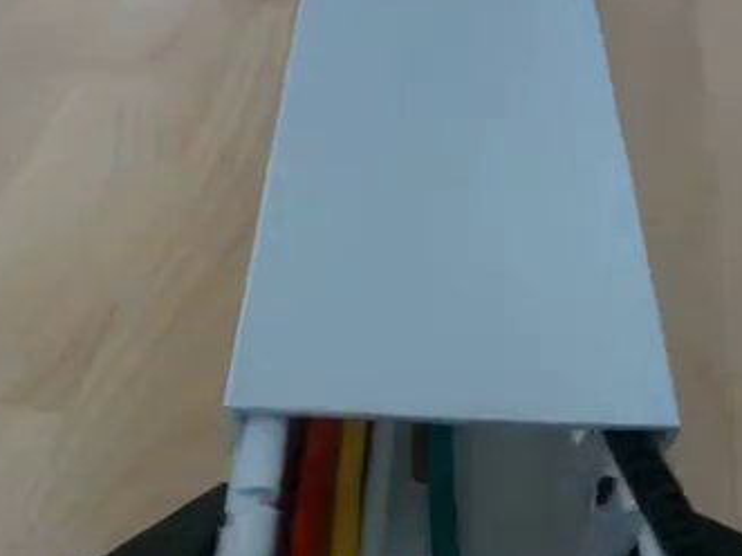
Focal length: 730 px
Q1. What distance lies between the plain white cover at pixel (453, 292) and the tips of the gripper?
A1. The fingertips are 1.4in from the plain white cover at pixel (453, 292).

